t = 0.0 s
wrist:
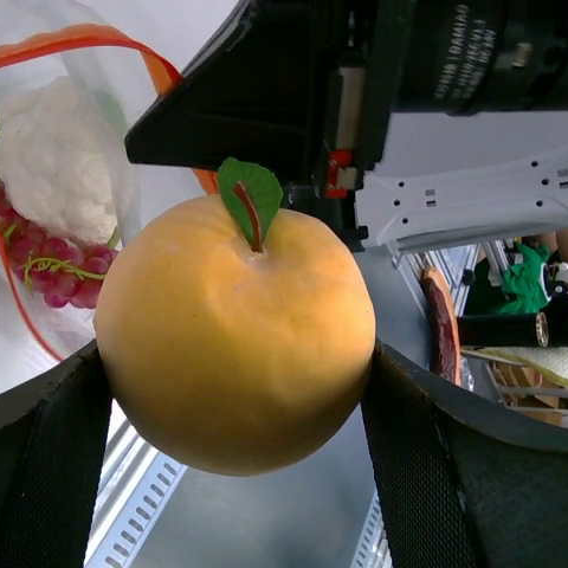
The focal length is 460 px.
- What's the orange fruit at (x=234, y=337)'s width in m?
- 0.070 m
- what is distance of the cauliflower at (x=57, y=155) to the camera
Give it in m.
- 0.311 m
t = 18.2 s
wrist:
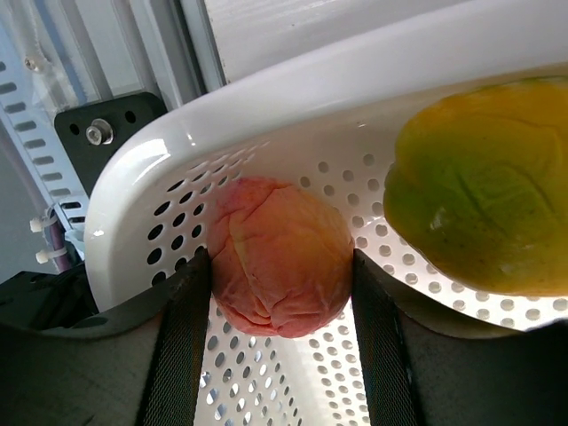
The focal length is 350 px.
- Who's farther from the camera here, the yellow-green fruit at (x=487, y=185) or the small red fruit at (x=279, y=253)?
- The small red fruit
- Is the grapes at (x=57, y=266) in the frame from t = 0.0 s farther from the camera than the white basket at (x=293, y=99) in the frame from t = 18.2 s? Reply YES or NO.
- YES
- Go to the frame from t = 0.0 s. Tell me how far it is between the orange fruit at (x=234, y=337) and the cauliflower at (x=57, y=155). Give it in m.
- 0.263 m
